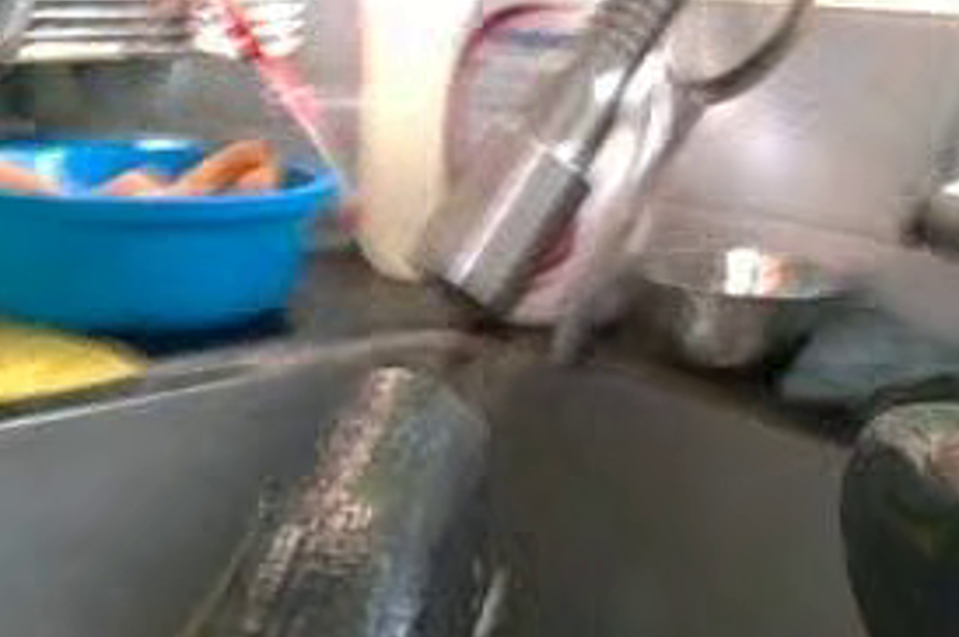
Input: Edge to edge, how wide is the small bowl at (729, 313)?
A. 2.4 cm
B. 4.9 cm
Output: B
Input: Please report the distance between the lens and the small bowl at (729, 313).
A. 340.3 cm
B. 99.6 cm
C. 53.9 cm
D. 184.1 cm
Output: C
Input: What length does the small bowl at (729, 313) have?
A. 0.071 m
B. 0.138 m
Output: A
